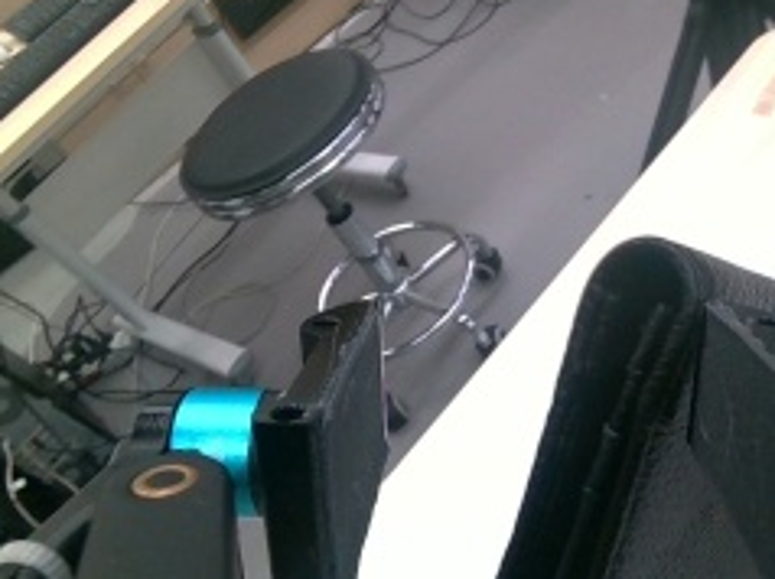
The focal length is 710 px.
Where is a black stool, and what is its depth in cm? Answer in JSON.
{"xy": [278, 134], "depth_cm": 94.4}
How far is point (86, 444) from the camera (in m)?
1.431
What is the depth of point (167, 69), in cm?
156.8
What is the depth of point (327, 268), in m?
1.602
